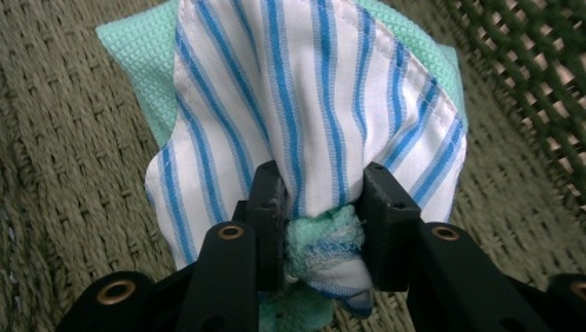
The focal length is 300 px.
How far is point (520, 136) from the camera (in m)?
0.17
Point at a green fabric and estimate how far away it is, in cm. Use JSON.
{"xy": [137, 38], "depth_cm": 10.4}
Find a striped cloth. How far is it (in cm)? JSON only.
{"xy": [308, 93], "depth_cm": 8.7}
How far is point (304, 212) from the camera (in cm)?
8.9
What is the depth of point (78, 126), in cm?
15.9
